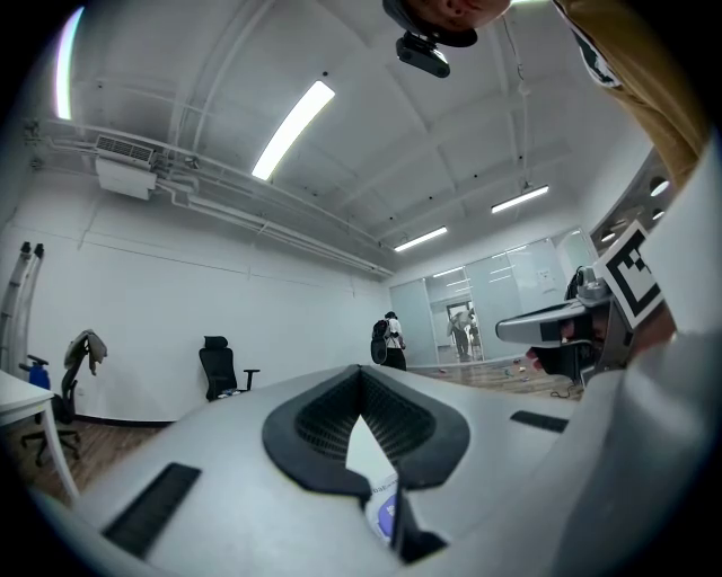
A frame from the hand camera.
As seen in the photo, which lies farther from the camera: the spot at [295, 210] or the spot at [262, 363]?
spot at [295, 210]
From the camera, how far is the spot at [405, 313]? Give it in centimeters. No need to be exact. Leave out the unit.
460
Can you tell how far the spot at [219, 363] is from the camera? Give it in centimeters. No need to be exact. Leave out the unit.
159
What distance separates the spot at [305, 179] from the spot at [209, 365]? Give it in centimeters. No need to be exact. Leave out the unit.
308
